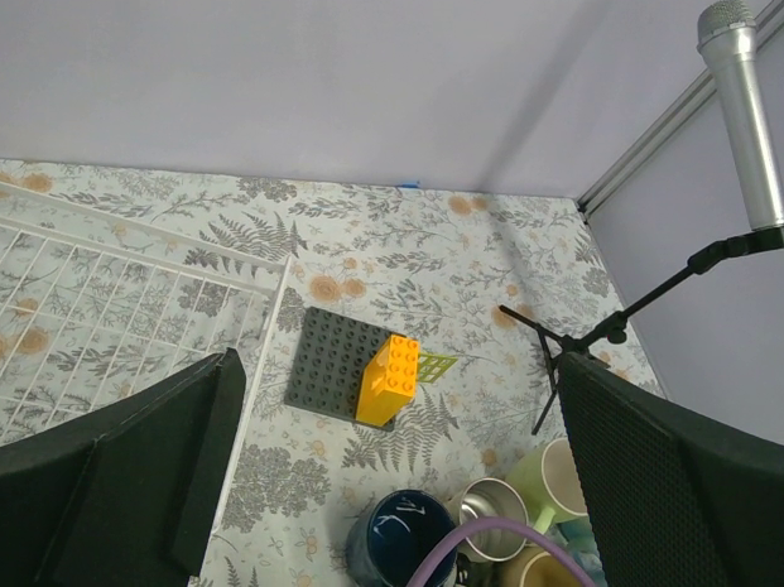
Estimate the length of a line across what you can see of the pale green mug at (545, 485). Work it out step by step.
Real span ≈ 7.3 cm
Edges: (534, 451), (557, 521)
Span in the image = √((557 - 534)² + (521 - 451)²) = 74 px
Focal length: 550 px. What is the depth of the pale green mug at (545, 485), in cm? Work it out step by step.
Distance = focal length × real span / span in the image = 550 × 7.3 / 74 = 54.3 cm
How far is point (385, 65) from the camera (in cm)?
64.7
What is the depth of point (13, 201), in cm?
60.3
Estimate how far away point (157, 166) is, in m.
0.69
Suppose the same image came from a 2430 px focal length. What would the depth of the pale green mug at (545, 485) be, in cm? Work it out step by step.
Distance = focal length × real span / span in the image = 2430 × 7.3 / 74 = 239.7 cm
